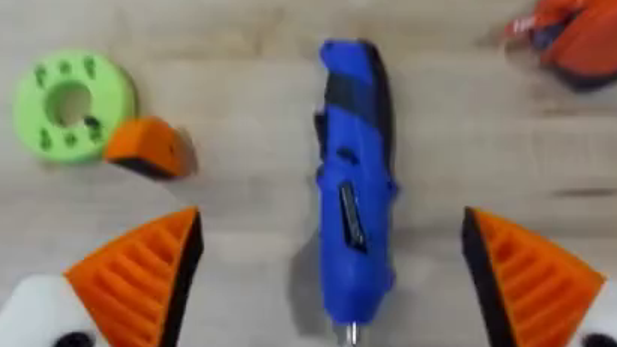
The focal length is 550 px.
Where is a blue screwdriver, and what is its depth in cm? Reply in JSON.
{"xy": [356, 117], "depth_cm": 37.6}
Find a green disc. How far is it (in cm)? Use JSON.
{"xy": [72, 71], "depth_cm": 41.2}
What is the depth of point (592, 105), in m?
0.404
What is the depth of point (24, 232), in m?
0.418
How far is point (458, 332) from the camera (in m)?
0.389
